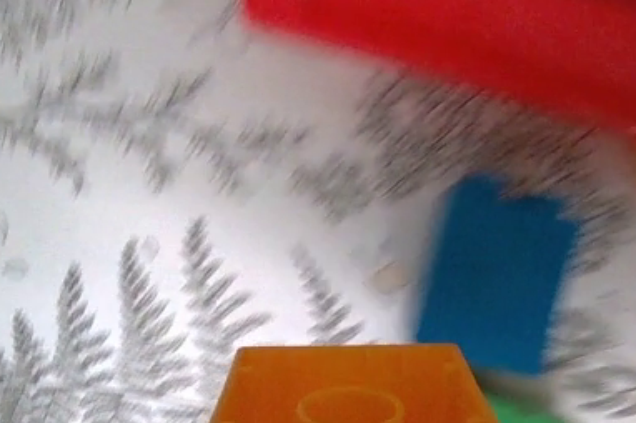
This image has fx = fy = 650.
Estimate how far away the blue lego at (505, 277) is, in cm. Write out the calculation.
True size ≈ 3.0 cm
Edge pixels: (434, 259), (558, 291)
Apparent size = √((558 − 434)² + (291 − 259)²) = 128 px
Depth = focal length × true size / apparent size = 650 × 3.0 / 128 = 15.2 cm
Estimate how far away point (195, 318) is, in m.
0.18
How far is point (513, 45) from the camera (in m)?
0.14
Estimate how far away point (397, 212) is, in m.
0.18
